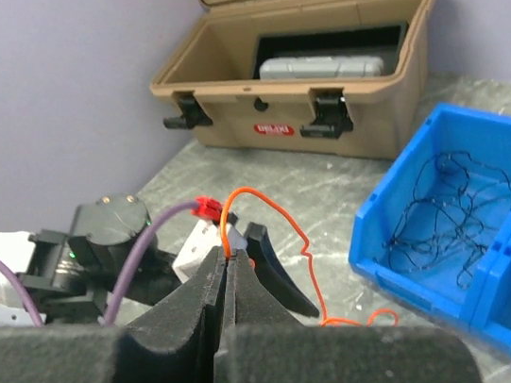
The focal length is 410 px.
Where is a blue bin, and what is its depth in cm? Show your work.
Position in the image: (470, 144)
Edges: (398, 297), (495, 115)
Apparent size = √((495 - 398)² + (297 - 115)²) = 206 px
True size ≈ 25.1 cm
Distance = focal length · true size / apparent size = 410 · 25.1 / 206 = 50.0 cm
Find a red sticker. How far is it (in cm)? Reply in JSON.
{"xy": [270, 130], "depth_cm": 71.1}
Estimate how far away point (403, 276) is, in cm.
48.1
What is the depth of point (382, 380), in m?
0.031
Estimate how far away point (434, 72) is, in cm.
73.5
